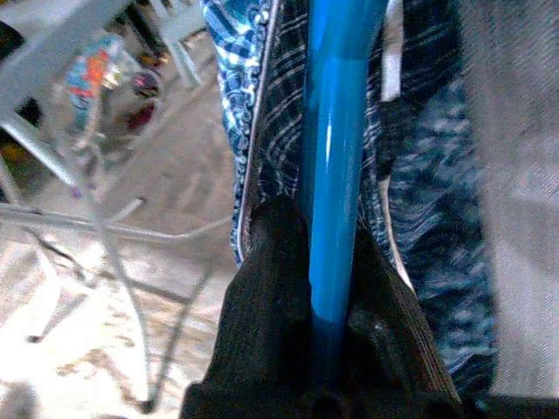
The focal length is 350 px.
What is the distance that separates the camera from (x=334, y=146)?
5.9 centimetres

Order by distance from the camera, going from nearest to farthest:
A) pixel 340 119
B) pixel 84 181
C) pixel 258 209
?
1. pixel 340 119
2. pixel 258 209
3. pixel 84 181

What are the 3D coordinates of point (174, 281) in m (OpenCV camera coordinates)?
(-0.308, 0.224, 1.046)

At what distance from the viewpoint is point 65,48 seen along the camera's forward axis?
55.2cm

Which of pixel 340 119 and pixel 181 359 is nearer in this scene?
pixel 340 119

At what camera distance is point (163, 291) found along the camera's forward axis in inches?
40.83

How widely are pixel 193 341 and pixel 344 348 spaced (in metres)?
0.934

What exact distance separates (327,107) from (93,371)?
1139mm

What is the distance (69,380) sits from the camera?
978 mm

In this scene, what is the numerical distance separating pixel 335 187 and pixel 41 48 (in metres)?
0.623

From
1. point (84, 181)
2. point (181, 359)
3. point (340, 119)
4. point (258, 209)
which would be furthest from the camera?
point (181, 359)

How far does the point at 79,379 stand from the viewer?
0.966m

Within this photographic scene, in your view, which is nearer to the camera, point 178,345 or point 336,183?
point 336,183

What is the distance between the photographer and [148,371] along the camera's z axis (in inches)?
35.32

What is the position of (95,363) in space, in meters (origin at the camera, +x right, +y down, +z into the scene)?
(-0.504, 0.435, 0.977)

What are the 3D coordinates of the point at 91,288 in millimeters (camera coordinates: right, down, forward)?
(-611, 271, 1158)

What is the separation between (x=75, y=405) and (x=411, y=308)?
3.744 feet

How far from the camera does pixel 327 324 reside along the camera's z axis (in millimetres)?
60

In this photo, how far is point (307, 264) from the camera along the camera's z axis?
6.7cm

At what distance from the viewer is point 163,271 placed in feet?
3.551

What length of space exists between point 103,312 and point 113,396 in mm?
263

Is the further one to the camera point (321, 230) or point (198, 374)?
point (198, 374)

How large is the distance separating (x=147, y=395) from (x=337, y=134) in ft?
3.268
